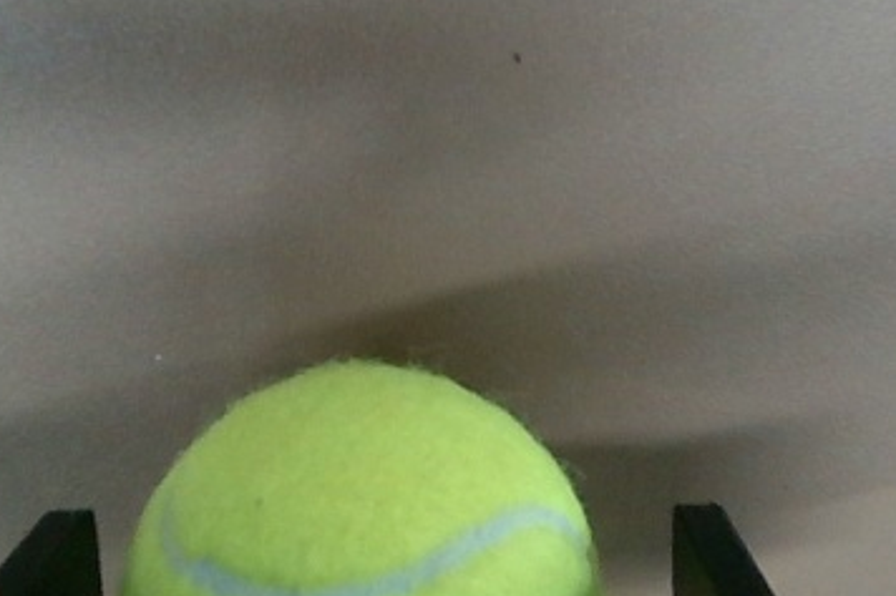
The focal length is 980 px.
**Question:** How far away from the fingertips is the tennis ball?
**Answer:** 0.053 metres

